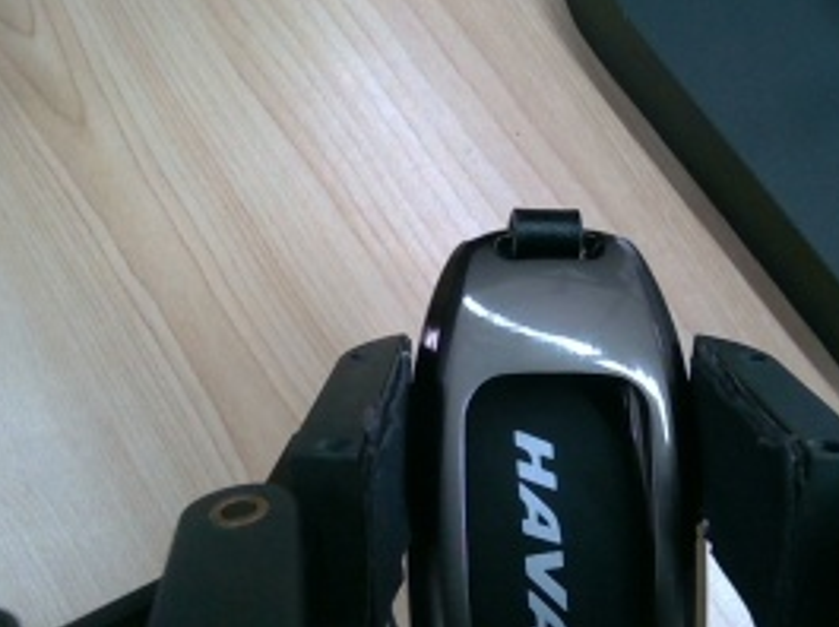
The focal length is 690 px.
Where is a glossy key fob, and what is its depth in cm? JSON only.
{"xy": [555, 587], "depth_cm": 8.4}
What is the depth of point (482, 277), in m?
0.096
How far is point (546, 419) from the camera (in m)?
0.087
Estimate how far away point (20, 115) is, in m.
0.230
